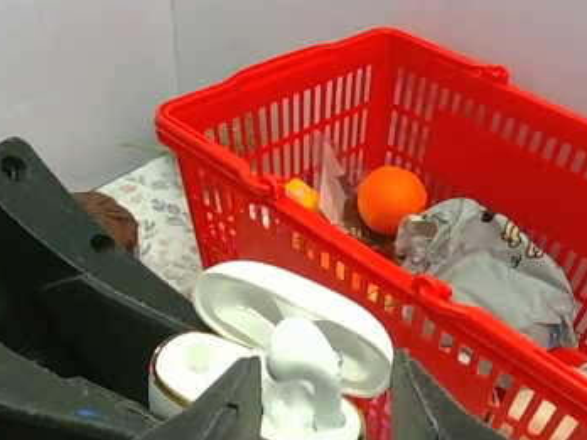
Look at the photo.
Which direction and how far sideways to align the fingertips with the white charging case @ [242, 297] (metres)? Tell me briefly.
Best guess: 0.020 m to the left.
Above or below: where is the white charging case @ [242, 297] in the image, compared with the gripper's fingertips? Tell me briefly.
The white charging case @ [242, 297] appears above the gripper's fingertips in the image.
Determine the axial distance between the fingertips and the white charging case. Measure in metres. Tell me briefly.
Around 0.020 m to go.
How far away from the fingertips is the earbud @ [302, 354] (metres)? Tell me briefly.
approx 0.007 m
